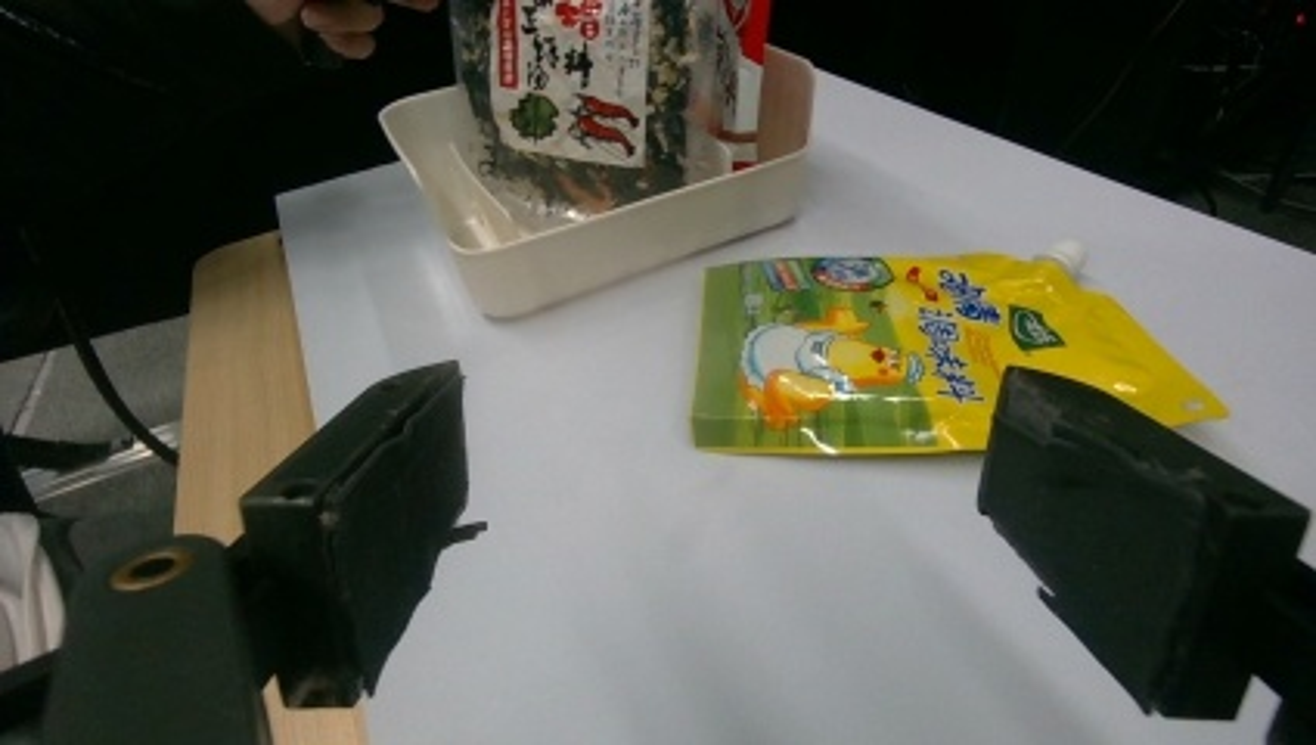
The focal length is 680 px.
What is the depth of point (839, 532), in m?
0.26
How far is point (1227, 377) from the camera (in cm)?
29.5
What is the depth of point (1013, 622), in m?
0.22
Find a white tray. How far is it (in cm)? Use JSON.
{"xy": [529, 271], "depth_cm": 35.4}
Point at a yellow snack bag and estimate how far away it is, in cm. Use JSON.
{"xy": [861, 349], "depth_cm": 30.0}
